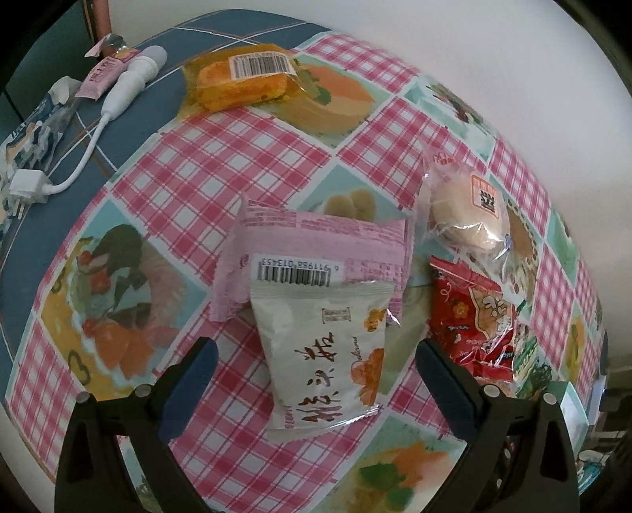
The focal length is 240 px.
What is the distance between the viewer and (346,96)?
18.2 centimetres

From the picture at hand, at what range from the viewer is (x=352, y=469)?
0.113 m

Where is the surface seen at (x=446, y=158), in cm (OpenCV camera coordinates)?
(9.0, -7.7, 13.5)

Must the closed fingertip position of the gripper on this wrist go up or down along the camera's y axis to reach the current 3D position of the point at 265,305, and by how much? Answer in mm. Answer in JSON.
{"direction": "up", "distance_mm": 21}

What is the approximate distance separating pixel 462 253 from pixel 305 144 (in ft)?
0.478

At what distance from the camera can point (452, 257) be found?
162mm

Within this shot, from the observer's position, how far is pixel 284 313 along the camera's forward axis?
9.9 cm

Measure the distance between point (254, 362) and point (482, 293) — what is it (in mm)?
140

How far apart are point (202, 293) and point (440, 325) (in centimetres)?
14.4

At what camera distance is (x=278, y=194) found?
0.481ft

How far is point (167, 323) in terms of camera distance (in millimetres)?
116

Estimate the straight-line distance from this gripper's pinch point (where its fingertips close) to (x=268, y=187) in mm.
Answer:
94

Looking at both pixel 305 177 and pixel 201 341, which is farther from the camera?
pixel 305 177

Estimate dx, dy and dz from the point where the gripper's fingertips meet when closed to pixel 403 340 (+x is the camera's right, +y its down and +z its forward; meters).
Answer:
(0.055, 0.008, 0.009)

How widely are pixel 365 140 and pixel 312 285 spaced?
13.8cm

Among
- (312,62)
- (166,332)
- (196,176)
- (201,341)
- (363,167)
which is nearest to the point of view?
(201,341)

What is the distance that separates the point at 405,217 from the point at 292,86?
14.0 cm

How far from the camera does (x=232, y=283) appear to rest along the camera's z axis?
0.341ft

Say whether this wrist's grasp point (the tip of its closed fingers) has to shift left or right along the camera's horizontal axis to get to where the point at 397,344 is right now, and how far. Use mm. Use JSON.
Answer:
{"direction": "right", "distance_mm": 51}

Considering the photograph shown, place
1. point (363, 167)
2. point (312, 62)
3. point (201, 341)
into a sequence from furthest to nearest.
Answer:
point (312, 62), point (363, 167), point (201, 341)

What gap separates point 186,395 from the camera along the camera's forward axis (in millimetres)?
71

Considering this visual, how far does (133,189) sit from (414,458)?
0.892ft

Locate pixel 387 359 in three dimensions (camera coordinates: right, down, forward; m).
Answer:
(0.043, 0.053, 0.134)

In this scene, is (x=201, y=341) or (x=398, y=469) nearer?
(x=201, y=341)

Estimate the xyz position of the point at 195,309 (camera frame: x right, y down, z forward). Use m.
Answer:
(-0.065, 0.021, 0.121)

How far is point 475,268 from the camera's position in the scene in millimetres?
164
